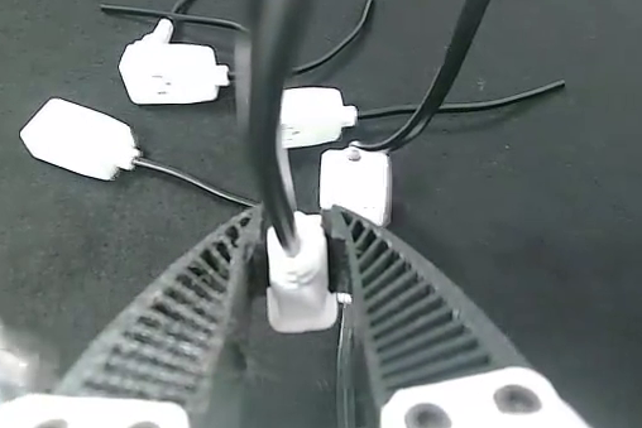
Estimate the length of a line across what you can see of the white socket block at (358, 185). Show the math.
Real span ≈ 3.1 cm
Endpoints: (320, 185), (391, 185)
Span in the image = 391 − 320 = 71 px
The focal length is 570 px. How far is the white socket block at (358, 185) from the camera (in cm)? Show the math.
Distance from the camera = focal length × real span / span in the image = 570 × 3.1 / 71 = 24.9 cm
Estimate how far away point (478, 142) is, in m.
0.299
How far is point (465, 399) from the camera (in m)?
0.078
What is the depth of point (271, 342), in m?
0.240
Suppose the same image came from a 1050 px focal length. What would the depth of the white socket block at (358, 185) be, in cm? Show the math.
Distance from the camera = focal length × real span / span in the image = 1050 × 3.1 / 71 = 45.8 cm
